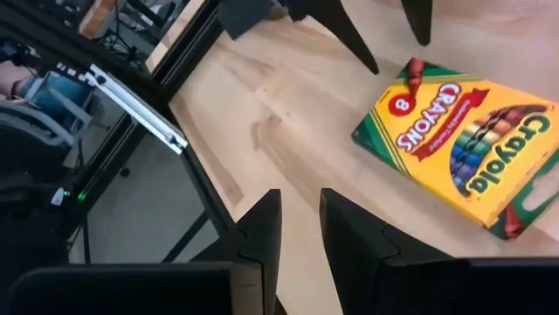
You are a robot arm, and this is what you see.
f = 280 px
Query: Judging by depth only, is the point at column 513, row 272 nearer to the viewer than the box at column 458, row 143? Return a boolean.
Result: True
Query: Which sits further from the lens, the point at column 245, row 147 or the point at column 186, row 129?
Result: The point at column 186, row 129.
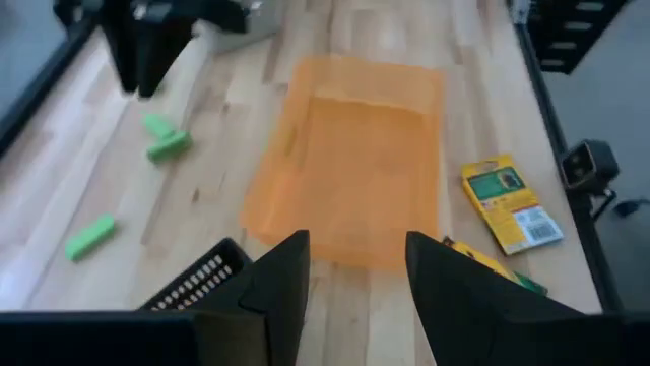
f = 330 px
Query: Judging by depth only, is the orange tray at column 355, row 164 nearer to the viewer than the point at column 480, row 297? Return a boolean.
Result: False
Query: Which sits further from the lens, the point at column 70, row 110 or the point at column 160, row 200?
Result: The point at column 70, row 110.
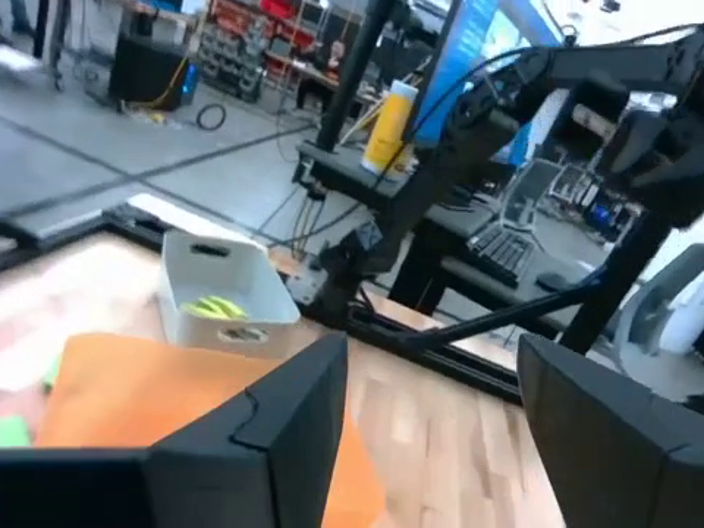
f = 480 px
Query: Judging by depth only, is the grey bin at column 257, row 294 nearer to the viewer than the point at column 641, row 396? Return a boolean.
Result: False
Query: Which sits further from the lens, the point at column 637, row 477 or the point at column 166, row 191?
Result: The point at column 166, row 191.
